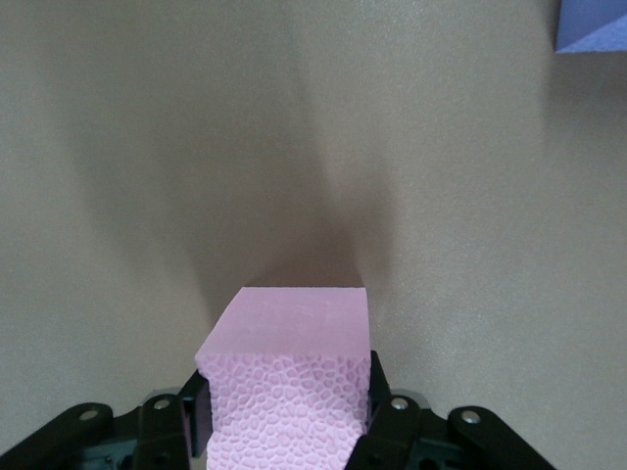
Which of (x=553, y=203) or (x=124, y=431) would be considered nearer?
(x=124, y=431)

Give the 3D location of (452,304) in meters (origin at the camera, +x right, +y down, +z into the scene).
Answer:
(0.063, 0.030, 0.177)

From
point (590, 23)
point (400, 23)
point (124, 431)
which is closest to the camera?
point (124, 431)

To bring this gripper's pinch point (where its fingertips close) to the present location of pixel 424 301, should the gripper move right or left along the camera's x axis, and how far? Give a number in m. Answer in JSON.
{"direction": "right", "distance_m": 0.061}

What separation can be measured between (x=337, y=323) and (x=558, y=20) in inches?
5.74

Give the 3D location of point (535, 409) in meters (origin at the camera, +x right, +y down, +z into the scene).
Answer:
(0.108, 0.084, 0.185)

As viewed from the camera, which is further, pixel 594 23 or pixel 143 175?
pixel 143 175

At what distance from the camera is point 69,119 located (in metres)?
0.17

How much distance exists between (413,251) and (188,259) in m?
0.11

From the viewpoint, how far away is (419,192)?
0.17 m

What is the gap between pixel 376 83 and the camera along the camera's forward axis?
0.16m

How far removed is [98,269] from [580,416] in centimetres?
24.9

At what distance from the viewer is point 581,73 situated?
0.15 metres

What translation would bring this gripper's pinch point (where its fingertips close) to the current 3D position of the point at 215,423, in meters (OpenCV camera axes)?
(-0.026, 0.003, -0.031)

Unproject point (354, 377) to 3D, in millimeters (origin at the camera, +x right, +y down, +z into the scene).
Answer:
(13, 46, 127)

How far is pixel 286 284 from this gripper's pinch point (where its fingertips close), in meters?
0.04

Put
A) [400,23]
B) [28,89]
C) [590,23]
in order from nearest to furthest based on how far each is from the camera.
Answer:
[590,23], [400,23], [28,89]

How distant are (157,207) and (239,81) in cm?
7.0

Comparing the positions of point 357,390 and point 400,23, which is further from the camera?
point 400,23

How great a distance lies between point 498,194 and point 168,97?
0.15 metres

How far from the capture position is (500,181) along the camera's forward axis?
16.2 centimetres

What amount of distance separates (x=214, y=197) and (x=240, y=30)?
72 millimetres

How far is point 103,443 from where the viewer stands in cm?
10.2

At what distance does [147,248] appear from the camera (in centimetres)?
18.5

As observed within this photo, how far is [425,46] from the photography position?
0.15m

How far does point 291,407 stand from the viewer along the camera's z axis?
0.430 ft

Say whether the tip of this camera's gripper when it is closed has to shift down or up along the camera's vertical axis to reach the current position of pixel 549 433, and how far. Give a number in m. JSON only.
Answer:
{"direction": "down", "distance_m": 0.034}
